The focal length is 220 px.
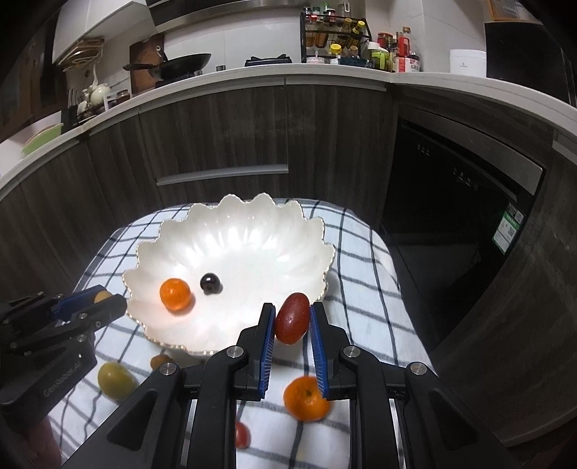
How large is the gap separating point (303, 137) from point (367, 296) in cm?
65.5

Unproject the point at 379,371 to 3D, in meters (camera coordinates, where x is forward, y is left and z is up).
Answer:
(0.059, -0.030, -0.044)

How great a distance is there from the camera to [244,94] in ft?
2.162

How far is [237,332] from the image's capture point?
0.238 meters

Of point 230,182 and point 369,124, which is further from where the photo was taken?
point 230,182

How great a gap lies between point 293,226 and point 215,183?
64.1 cm

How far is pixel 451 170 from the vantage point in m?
0.413

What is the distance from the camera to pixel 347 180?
860 mm

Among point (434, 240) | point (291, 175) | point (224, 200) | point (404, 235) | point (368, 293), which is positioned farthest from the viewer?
point (291, 175)

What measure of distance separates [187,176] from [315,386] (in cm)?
89.9

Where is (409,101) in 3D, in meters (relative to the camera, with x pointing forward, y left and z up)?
(0.553, -0.386, 0.442)

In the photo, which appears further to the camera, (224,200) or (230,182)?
(230,182)

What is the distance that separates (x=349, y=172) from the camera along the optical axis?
0.838m

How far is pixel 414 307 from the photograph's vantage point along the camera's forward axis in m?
0.622

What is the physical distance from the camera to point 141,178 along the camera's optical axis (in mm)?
832

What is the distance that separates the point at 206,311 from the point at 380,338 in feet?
0.722

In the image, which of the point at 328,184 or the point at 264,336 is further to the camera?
the point at 328,184

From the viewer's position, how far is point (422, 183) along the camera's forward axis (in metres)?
0.562

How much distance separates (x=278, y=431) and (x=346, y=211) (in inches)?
15.67

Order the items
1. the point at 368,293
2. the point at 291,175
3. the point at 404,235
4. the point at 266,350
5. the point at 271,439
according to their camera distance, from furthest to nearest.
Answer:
the point at 291,175 → the point at 404,235 → the point at 368,293 → the point at 271,439 → the point at 266,350

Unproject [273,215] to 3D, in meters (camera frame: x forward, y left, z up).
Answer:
(0.365, 0.025, 0.031)

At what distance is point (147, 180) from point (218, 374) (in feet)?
3.404

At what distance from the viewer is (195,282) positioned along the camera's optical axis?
1.008 feet
